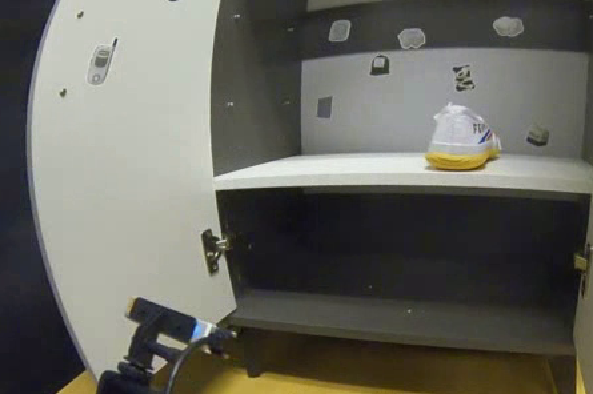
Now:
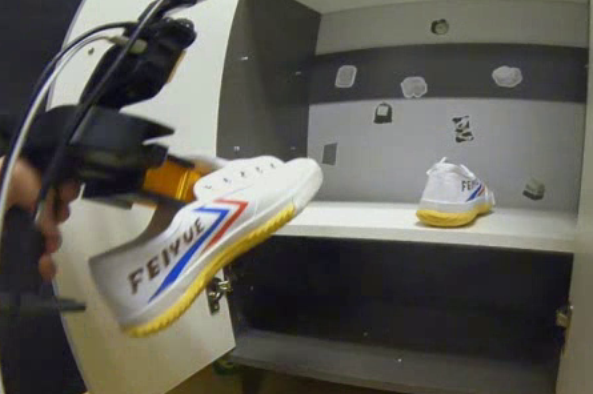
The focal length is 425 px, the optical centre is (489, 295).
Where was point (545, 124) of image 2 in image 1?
[548, 72]
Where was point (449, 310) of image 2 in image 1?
[454, 262]
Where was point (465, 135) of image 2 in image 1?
[466, 83]
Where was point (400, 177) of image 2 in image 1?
[399, 128]
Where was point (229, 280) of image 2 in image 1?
[227, 238]
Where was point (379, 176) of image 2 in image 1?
[376, 127]
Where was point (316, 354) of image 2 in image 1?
[322, 311]
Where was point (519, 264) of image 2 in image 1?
[531, 208]
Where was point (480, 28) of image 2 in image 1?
out of view
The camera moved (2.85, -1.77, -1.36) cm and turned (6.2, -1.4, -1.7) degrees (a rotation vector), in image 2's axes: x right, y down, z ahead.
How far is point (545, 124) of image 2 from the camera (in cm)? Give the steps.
Same point in image 1: (548, 72)
Lens distortion: too large to triangulate
Depth by eye ≈ 64.7 cm
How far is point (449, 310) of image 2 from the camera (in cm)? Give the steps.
Same point in image 1: (454, 262)
Lens distortion: small
Corrected for the turn = (454, 262) rotated by (-6.2, 1.4, 1.7) degrees = (465, 307)
Shift in x = 465 - 449 = 16 px
Pixels from centre = 465 - 489 = -24 px
Depth = (focal length · move right - pixels from centre · move ahead) / shift = (425 · 2.85 - (-24) · (-1.36)) / 16 = (1211.25 - 32.64) / 16 = 1178.61 / 16 = 73.7 cm
